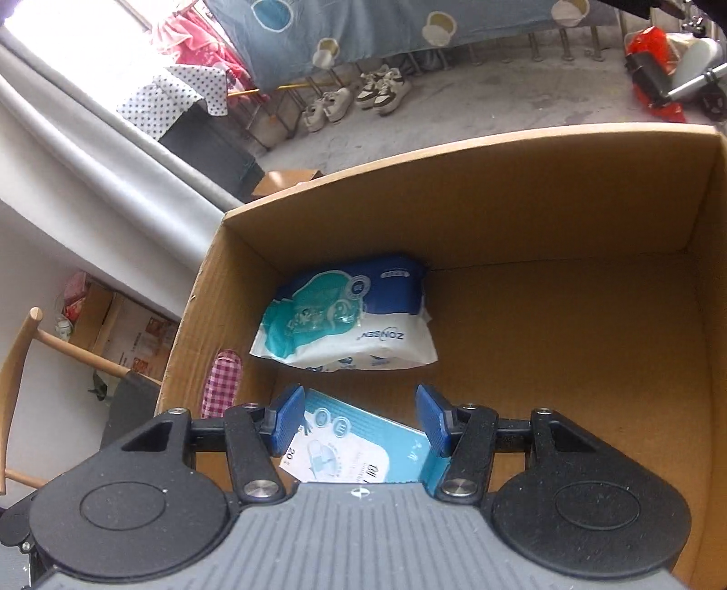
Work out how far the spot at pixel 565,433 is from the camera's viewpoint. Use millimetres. about 80 millimetres
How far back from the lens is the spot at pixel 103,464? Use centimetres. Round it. about 6 centimetres
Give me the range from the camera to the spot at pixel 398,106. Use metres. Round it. about 1.22 metres
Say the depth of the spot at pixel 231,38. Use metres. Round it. about 1.19 metres
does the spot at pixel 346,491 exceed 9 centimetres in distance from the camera no
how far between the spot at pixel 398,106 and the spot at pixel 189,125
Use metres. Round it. about 0.84 metres
